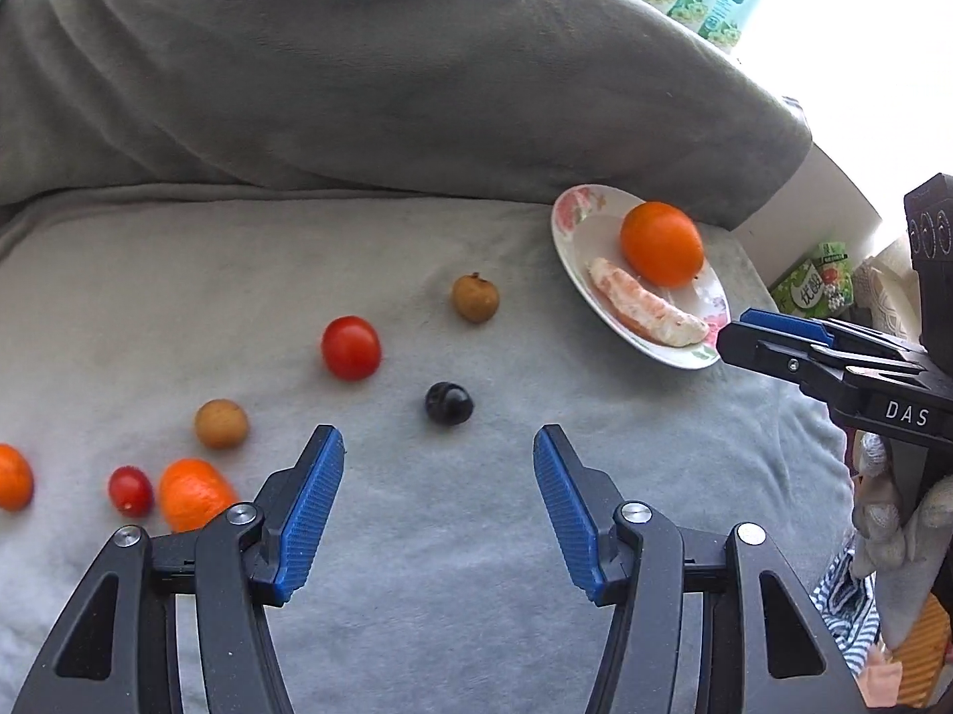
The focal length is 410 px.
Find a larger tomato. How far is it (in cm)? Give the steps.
Pixel: (347, 345)
Edge pixels: (342, 316), (358, 379)
Size in pixels = sqrt((358 - 342)^2 + (379 - 316)^2) = 65 px
Physical size ≈ 3.3 cm
Distance from the camera = focal length * physical size / size in pixels = 410 * 3.3 / 65 = 20.8 cm
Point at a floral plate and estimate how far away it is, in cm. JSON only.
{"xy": [586, 219], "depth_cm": 32.1}
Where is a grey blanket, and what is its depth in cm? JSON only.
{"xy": [459, 65], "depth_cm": 20.4}
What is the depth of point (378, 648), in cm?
14.5
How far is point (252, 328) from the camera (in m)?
0.219
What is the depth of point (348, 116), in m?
0.232
